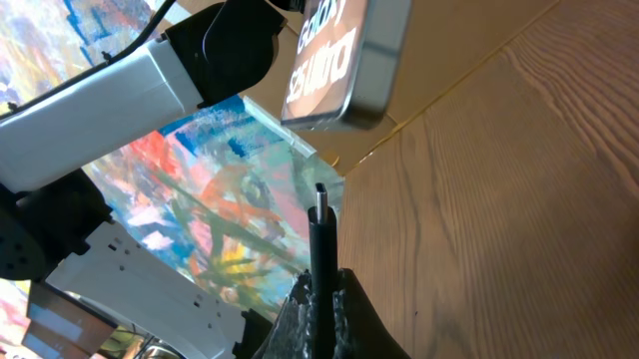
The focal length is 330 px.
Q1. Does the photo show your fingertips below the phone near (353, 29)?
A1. yes

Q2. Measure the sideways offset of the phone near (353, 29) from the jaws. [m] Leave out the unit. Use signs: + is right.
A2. 0.008

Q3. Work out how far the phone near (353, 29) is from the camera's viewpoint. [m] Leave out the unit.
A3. 0.063

